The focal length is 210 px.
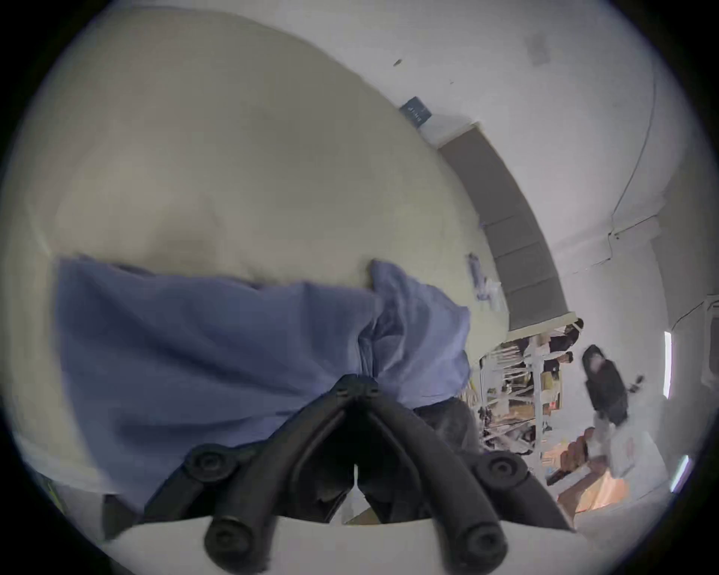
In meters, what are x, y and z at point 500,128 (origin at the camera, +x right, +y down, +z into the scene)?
(0.949, -1.086, 0.953)

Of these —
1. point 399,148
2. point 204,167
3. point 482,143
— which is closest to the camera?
point 204,167

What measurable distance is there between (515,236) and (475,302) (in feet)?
1.666

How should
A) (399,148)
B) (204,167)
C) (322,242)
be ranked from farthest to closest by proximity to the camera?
(399,148) > (322,242) > (204,167)

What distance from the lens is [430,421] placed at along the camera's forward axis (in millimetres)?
261

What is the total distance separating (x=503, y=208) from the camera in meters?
0.807

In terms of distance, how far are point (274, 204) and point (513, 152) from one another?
6.181 ft

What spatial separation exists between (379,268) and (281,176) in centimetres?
14.1

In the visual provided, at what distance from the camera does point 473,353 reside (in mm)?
437

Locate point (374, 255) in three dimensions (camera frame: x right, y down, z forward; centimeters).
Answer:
(1.7, -3.9, 24.6)

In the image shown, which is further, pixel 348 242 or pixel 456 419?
pixel 456 419

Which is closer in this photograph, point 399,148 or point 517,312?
point 399,148

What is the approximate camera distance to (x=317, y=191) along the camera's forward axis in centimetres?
20.5

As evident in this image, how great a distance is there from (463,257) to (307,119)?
1.727ft

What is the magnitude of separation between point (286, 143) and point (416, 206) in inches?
11.56

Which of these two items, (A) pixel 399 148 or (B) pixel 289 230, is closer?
(B) pixel 289 230

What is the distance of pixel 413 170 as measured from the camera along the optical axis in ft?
1.590

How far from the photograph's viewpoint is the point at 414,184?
0.448 meters

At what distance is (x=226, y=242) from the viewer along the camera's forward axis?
126 millimetres

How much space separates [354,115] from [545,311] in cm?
96.3

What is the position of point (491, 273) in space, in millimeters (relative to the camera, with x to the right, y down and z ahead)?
(534, -61, 759)

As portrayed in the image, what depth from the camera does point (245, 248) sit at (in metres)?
0.136

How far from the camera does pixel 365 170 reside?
296 millimetres
